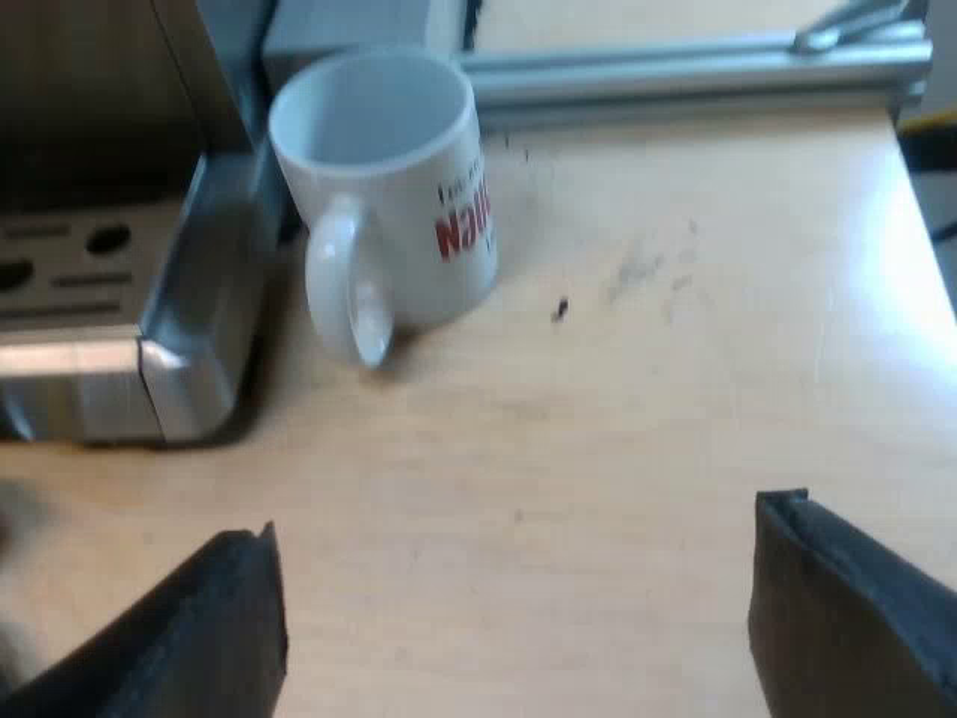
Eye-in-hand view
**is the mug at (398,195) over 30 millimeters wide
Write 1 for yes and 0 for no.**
1

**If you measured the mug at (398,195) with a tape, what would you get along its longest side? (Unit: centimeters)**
11.6 centimeters

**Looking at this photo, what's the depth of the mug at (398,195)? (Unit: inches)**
13.5 inches

